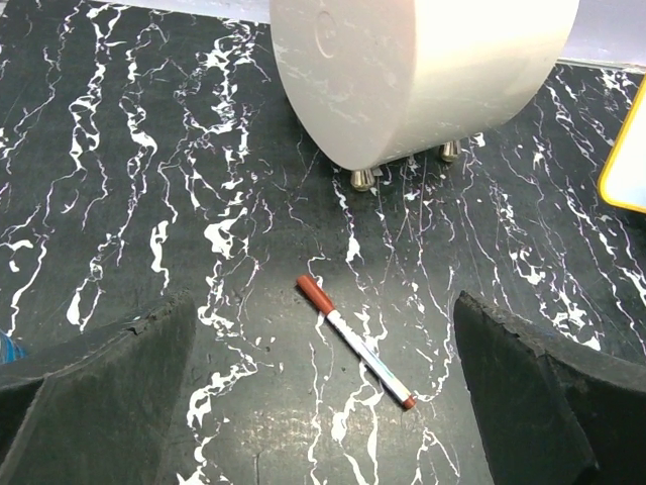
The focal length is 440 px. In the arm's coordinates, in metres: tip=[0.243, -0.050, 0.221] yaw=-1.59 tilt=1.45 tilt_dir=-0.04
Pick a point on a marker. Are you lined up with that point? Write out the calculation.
Marker: pixel (307, 282)
Going straight down, the gripper lands at: (268, 421)
Offset right in the image ~ 0.025 m
Offset up in the image ~ 0.114 m
Image right, in the arm's axes = (cos(yaw), sin(yaw)) = (cos(-1.59), sin(-1.59)) = (-0.019, -1.000)
Image up, in the arm's axes = (-sin(yaw), cos(yaw)) = (1.000, -0.019)
Move = offset right * image right + offset up * image up = 0.025 * (-0.019, -1.000) + 0.114 * (1.000, -0.019) = (0.114, -0.027) m
Goal = tip + move = (0.243, -0.050) + (0.114, -0.027) = (0.357, -0.077) m
Length of the move = sqrt(0.114**2 + (-0.027)**2) = 0.117 m
Lined up (within 0.02 m)? 0.117 >= 0.02, so no
